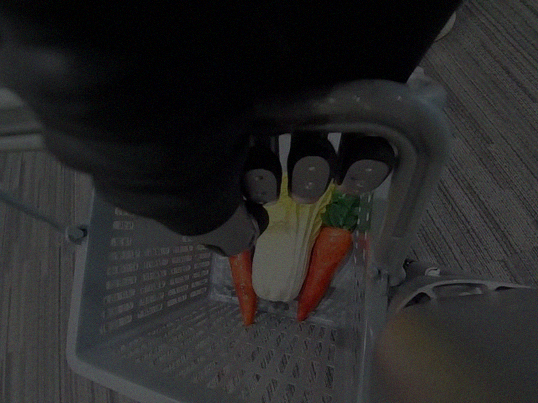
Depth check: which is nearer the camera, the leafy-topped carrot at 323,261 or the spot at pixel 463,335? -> spot at pixel 463,335
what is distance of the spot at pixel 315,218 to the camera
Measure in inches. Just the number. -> 13.5
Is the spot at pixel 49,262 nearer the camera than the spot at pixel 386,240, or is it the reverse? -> spot at pixel 386,240
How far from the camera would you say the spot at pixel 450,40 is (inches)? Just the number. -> 23.1
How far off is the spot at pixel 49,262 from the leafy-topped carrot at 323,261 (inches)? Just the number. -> 36.0
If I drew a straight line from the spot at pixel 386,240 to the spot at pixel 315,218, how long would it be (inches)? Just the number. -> 8.7
